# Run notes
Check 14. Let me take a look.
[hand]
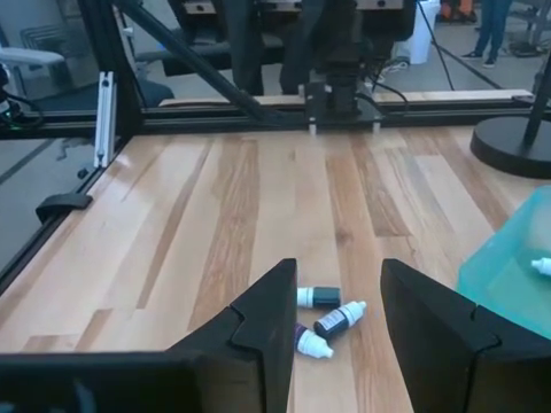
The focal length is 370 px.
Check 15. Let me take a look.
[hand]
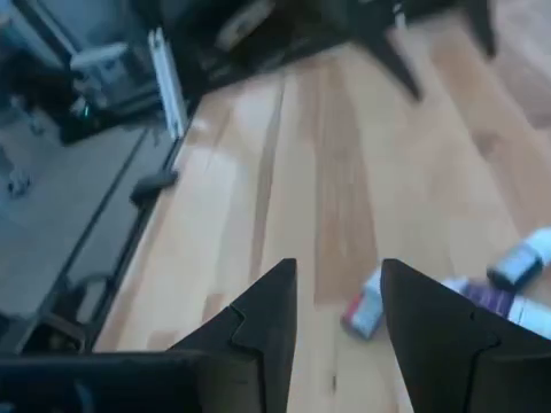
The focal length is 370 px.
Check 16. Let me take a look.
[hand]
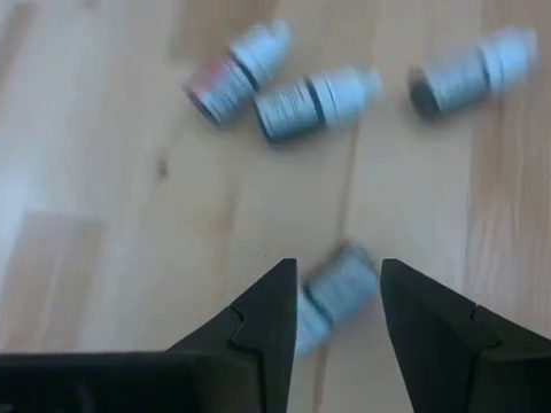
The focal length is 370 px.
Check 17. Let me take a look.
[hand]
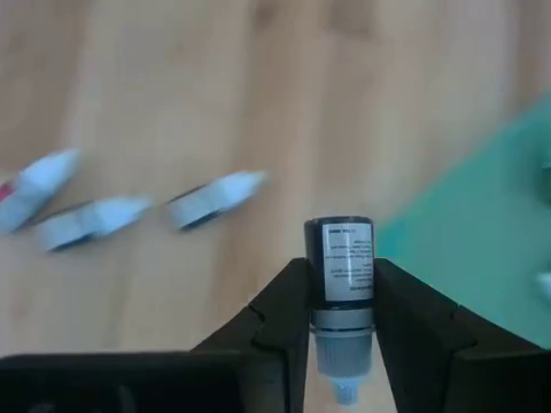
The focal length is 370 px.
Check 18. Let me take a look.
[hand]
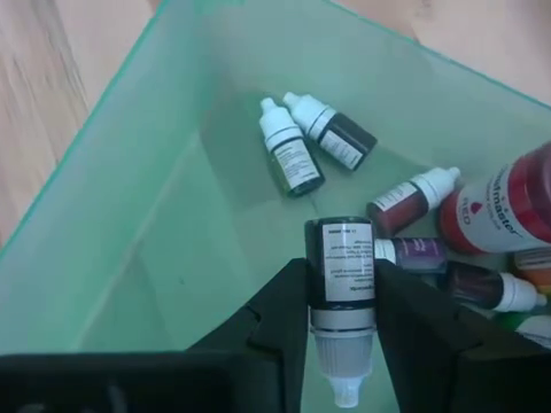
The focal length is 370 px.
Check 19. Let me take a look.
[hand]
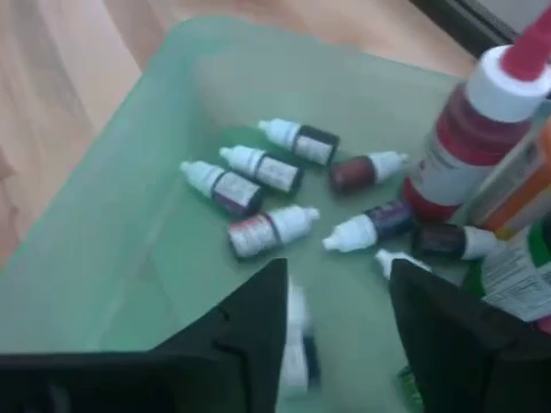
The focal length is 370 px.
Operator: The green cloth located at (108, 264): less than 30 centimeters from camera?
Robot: Yes.
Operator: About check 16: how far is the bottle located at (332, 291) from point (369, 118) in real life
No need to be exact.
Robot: 7 centimeters.
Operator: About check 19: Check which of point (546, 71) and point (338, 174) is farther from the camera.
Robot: Point (338, 174).
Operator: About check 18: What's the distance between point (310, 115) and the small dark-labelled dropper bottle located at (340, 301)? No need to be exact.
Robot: 10 centimeters.
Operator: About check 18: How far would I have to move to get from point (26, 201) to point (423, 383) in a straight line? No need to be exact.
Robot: 18 centimeters.
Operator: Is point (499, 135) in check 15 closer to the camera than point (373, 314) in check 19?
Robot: No.
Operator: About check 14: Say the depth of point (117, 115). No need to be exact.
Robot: 63 centimeters.
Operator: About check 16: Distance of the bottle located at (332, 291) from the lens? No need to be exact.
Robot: 12 centimeters.
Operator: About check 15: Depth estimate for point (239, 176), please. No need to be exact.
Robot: 39 centimeters.
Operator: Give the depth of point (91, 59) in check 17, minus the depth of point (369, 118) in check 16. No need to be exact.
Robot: 6 centimeters.
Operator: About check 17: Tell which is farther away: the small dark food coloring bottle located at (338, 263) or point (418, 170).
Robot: Point (418, 170).
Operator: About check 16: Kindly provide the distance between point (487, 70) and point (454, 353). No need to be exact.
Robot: 11 centimeters.
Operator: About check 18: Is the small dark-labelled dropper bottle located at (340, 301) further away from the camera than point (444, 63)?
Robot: No.
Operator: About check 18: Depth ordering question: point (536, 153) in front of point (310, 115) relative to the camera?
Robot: Yes.
